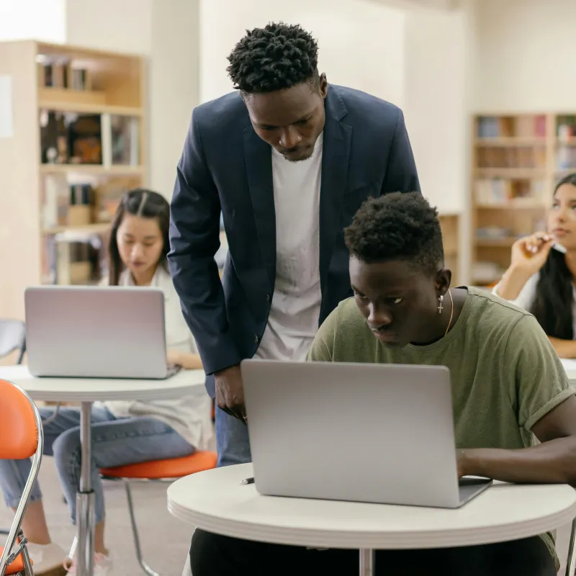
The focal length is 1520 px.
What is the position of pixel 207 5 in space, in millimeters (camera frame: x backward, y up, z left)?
(-14100, 2623, 752)

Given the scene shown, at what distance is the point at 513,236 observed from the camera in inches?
606

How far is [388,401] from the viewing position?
208 cm

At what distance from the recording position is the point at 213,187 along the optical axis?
11.3 ft

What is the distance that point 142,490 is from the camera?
20.8ft

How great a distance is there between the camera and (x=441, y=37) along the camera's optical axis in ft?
46.9

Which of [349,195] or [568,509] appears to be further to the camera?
[349,195]

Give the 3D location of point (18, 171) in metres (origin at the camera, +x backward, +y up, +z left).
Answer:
(-7.60, 0.58, 1.35)

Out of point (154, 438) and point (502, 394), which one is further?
point (154, 438)

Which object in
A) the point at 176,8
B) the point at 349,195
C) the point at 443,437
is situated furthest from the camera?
the point at 176,8

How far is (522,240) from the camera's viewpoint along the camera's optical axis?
554 cm

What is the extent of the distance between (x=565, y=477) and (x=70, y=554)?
2834mm

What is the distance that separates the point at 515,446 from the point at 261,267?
99 centimetres

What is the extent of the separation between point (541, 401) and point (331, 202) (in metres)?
0.99

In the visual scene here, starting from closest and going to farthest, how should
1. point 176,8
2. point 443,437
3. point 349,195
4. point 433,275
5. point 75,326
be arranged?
point 443,437, point 433,275, point 349,195, point 75,326, point 176,8

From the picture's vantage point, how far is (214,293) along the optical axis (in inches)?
137

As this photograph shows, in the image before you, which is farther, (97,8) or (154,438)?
(97,8)

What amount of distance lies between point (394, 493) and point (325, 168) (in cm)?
127

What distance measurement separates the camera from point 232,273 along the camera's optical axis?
3547 millimetres

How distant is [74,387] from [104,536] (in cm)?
140

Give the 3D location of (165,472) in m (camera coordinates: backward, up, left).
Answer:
(-4.37, -0.53, 0.35)

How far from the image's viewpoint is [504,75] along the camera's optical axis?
49.6ft

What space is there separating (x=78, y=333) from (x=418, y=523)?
84.7 inches
